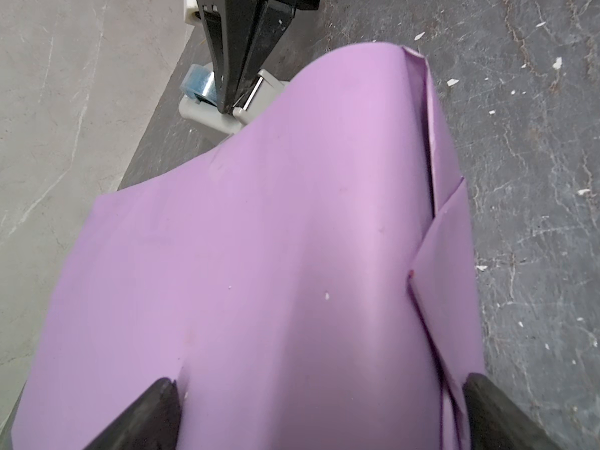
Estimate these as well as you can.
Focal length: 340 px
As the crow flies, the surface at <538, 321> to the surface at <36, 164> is 558mm.
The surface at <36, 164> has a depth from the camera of 459mm.
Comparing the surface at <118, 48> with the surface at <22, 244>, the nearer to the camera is the surface at <22, 244>.
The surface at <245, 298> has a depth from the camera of 101mm.
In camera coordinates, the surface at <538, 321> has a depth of 113mm.
